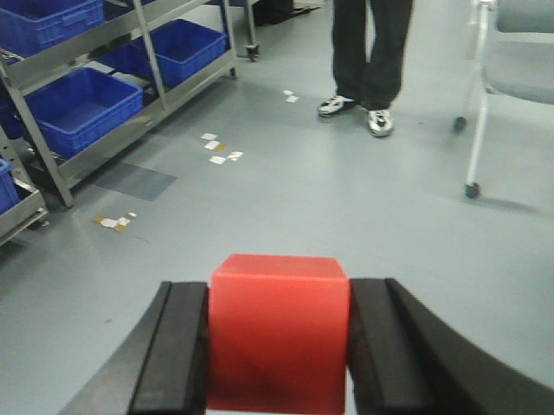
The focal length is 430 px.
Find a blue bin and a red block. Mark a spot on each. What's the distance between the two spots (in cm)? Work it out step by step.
Blue bin: pixel (78, 108), depth: about 193.8 cm
Red block: pixel (278, 315), depth: about 9.8 cm
Gap across the image: about 98.0 cm
Depth gap = 193.8 - 9.8 = 184.0 cm
Distance = sqrt(gap across the image^2 + depth gap^2) = sqrt(98.0^2 + 184.0^2) = 208.5 cm
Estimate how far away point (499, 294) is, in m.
1.319
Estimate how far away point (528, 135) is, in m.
1.945
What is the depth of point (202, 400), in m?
0.091
